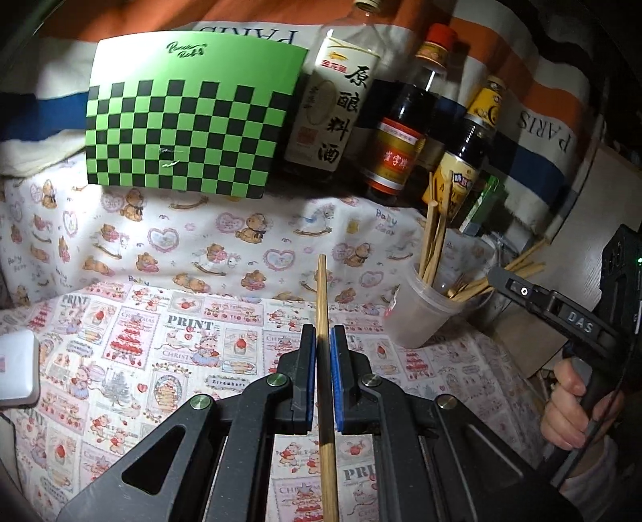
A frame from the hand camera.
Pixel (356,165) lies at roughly 0.287 meters from the camera.
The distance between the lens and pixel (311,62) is 0.178 meters.
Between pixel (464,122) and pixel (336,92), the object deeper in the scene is pixel (464,122).
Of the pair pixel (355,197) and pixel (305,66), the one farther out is pixel (355,197).
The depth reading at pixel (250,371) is 0.227 meters.
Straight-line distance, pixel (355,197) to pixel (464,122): 0.190 meters.
